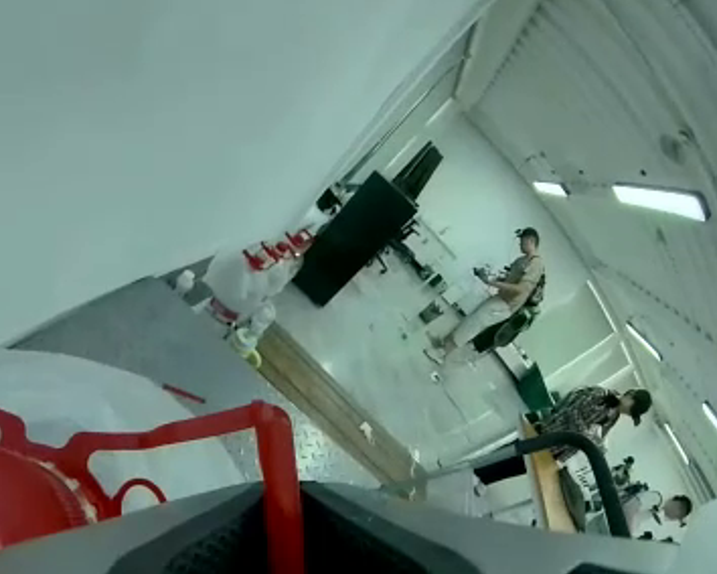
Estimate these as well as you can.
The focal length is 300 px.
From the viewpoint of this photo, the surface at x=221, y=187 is 0.91 meters away.
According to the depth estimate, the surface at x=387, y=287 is 4.33 meters from the camera.
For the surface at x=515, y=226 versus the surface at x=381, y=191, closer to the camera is the surface at x=381, y=191.
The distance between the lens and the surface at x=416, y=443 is 2.21 meters.
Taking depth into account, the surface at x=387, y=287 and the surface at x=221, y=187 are 3.53 meters apart.
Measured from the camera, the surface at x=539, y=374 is 6.25 meters away.
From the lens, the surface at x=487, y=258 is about 5.95 meters away.
